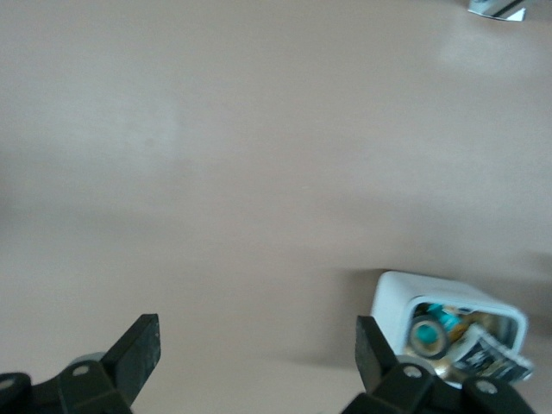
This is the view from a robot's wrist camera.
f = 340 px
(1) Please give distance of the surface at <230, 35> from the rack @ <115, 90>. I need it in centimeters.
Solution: I can't tell, because I don't see any rack.
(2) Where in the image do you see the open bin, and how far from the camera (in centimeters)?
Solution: <392, 310>, 42.6 centimetres
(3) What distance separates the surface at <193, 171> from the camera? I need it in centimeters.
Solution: approximately 48.6 centimetres
